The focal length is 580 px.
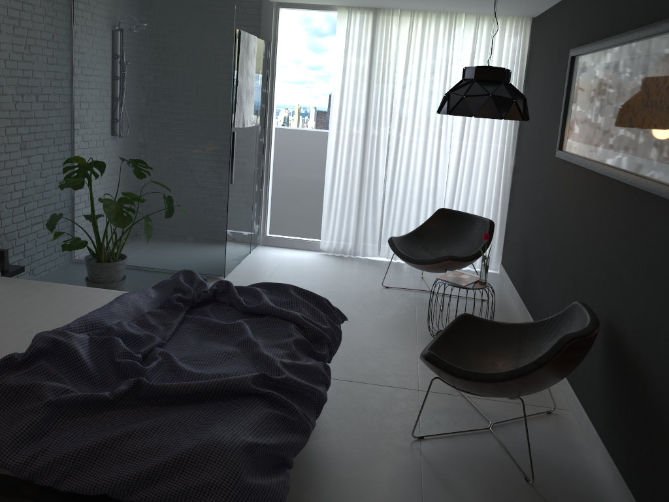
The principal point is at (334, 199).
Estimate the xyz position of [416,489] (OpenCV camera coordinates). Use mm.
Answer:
(353, 1247, 2485)

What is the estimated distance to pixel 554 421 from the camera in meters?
3.12

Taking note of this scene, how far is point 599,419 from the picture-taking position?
284 cm

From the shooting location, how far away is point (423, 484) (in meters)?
2.52

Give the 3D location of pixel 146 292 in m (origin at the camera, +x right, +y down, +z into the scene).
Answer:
(-0.97, 0.48, 2.96)

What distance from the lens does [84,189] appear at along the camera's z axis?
198 inches

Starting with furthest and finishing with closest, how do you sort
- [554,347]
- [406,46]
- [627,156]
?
[406,46] → [627,156] → [554,347]

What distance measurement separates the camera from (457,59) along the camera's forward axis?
553 cm

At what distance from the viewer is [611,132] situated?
10.00ft

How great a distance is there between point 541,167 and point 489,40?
1556 mm

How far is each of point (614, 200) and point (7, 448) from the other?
9.18ft

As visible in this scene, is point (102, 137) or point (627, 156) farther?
point (102, 137)

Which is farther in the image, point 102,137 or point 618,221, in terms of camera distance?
point 102,137

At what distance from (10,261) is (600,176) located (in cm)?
410

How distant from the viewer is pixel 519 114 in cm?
361

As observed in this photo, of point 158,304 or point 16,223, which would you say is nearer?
point 158,304

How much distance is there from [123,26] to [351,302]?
9.62 ft

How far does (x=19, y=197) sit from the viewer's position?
436 centimetres

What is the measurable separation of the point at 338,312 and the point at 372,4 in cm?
325

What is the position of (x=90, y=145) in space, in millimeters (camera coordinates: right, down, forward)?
(-2096, -464, 4957)

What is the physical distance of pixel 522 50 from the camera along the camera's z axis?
5.46 m

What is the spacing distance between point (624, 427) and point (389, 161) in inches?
142

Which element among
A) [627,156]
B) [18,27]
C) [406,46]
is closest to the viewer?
[627,156]
